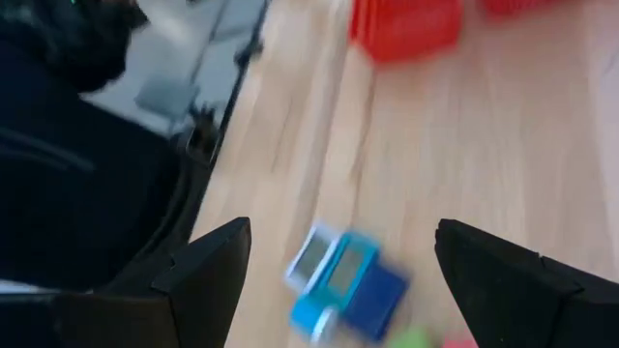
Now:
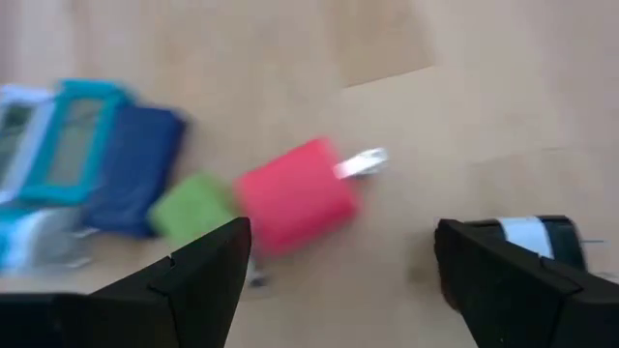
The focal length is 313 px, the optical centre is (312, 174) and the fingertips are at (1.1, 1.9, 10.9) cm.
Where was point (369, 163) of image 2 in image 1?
out of view
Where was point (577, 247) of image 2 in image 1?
out of view
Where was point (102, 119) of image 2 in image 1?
[360, 267]
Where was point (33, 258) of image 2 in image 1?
[325, 334]
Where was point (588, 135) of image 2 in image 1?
out of view
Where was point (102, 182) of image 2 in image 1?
[357, 305]
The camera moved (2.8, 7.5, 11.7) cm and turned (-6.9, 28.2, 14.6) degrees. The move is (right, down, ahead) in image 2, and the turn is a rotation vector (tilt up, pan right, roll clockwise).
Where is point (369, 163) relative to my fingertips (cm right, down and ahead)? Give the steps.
Match in image 1: out of view, so can't triangulate
Estimated depth ~ 13.4 cm
Right of the camera = (x - centre x) * depth / focal length = (369 - 312) * 13.4 / 313 = 2.4 cm
Down from the camera = (y - centre y) * depth / focal length = (163 - 174) * 13.4 / 313 = -0.5 cm
From the fingertips = (right, down, depth) - fingertips = (2.4, -0.5, 13.4) - (1.1, 1.9, 10.9) = (1.3, -2.4, 2.5) cm
Between the fingers? no
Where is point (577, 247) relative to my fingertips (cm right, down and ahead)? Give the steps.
Match in image 1: out of view, so can't triangulate
Estimated depth ~ 9.9 cm
Right of the camera = (x - centre x) * depth / focal length = (577 - 312) * 9.9 / 313 = 8.4 cm
Down from the camera = (y - centre y) * depth / focal length = (247 - 174) * 9.9 / 313 = 2.3 cm
From the fingertips = (right, down, depth) - fingertips = (8.4, 2.3, 9.9) - (1.1, 1.9, 10.9) = (7.3, 0.4, -1.0) cm
Between the fingers? no
